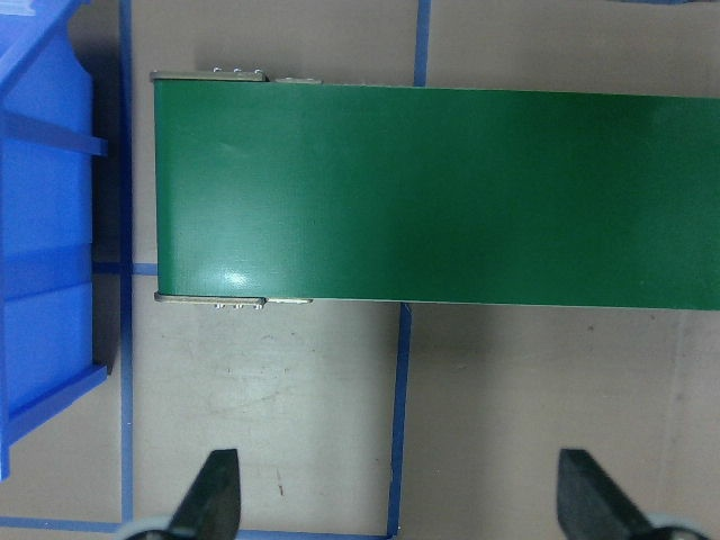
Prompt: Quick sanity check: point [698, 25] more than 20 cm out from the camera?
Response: yes

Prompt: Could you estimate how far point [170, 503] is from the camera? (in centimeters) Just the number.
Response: 47.0

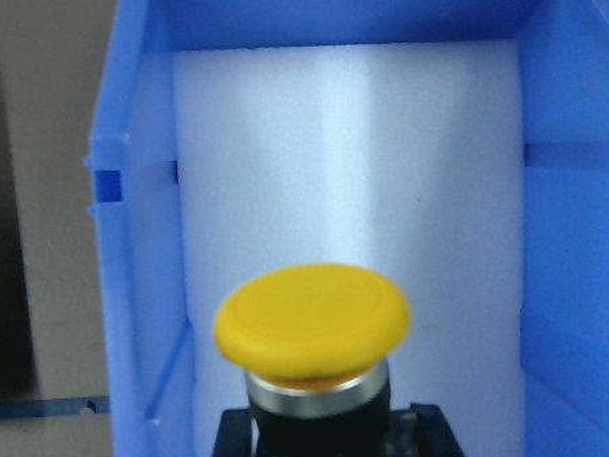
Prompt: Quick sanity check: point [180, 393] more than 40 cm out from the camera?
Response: no

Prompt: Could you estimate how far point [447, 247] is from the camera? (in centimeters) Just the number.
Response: 32.1

